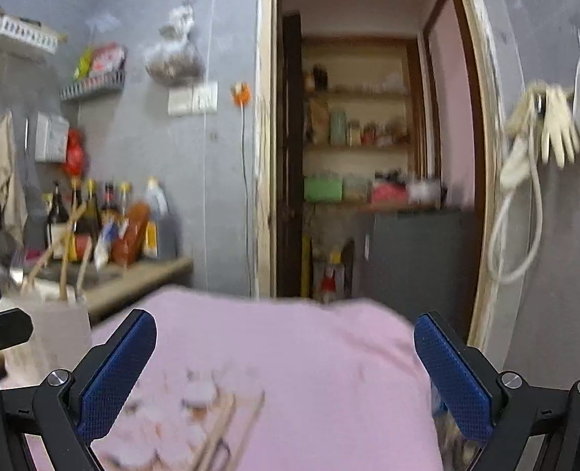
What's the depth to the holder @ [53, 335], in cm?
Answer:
21.3 cm
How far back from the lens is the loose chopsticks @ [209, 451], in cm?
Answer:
22.5 cm
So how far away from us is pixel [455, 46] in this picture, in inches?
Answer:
48.5 in
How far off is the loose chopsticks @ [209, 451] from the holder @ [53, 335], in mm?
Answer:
178 mm
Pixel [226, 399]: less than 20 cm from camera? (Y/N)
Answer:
N
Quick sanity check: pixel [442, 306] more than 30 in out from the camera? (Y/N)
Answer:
Y
